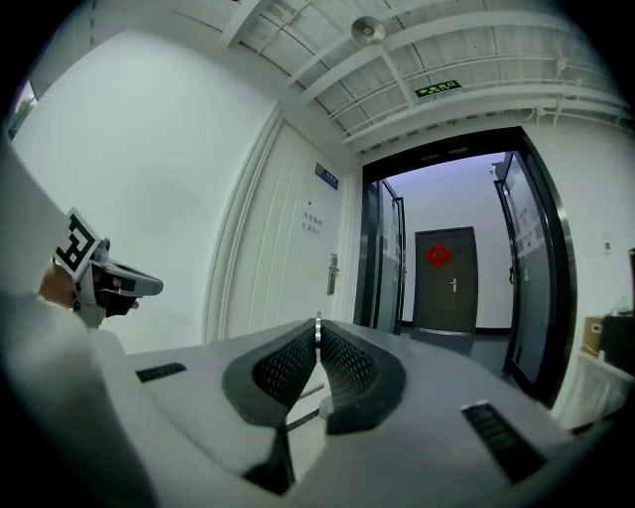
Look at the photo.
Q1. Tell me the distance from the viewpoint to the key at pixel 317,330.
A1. 9.9 cm

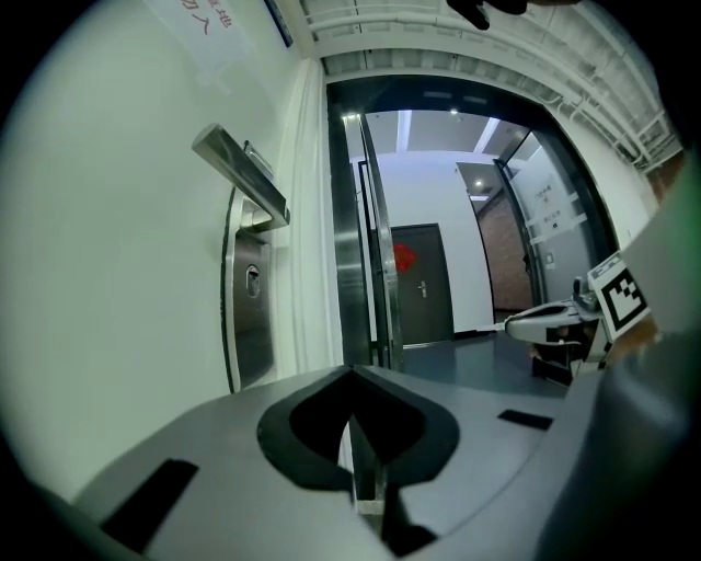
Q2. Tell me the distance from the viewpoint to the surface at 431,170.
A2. 318.0 cm

